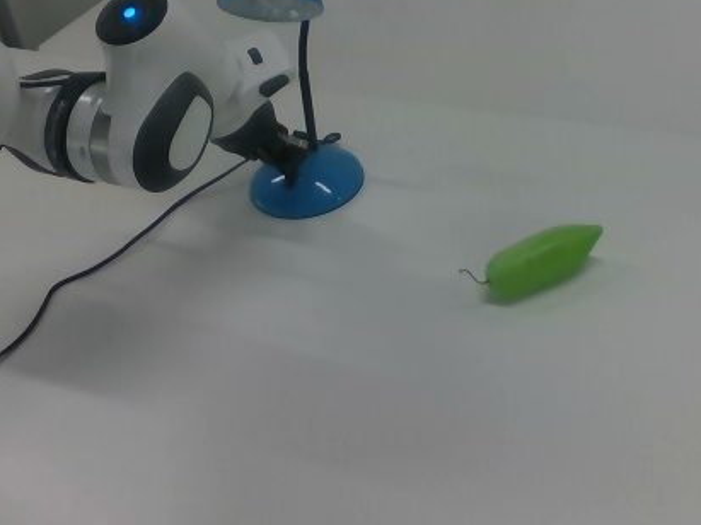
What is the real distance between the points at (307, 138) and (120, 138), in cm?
26.5
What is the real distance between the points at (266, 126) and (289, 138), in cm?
4.0
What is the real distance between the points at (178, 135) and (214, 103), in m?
0.087
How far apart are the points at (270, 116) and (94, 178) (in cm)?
21.5
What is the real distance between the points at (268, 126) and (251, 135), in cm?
2.5
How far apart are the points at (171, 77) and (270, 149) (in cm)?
23.1
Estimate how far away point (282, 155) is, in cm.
117.7
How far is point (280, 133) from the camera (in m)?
1.117
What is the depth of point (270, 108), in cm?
109.8
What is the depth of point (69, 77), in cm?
97.6
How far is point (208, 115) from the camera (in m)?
0.960
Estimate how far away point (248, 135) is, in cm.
107.4
